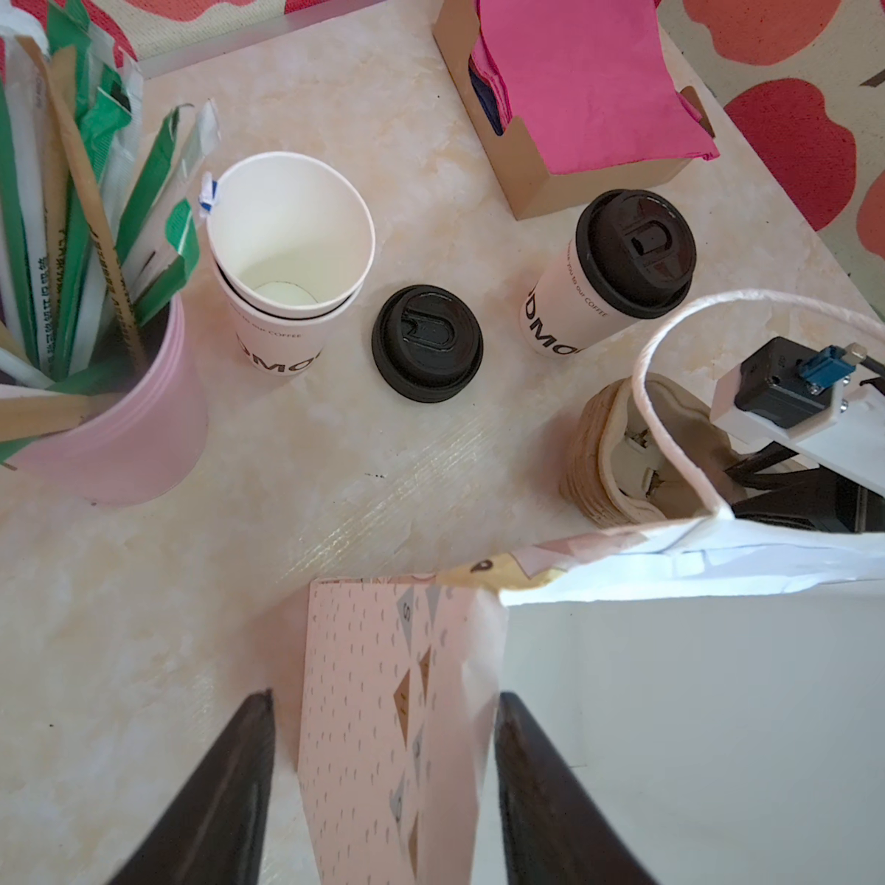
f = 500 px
> Approaching the pink cylindrical cup @ (130, 437) to sweep it over to the top cup @ (287, 226): come at it from the left or right, in camera terms?
A) left
B) right
A
> Using column numbers that increase to the right, is the column of the pink cylindrical cup @ (130, 437) the smaller number compared with the top cup @ (287, 226)?
A) no
B) yes
B
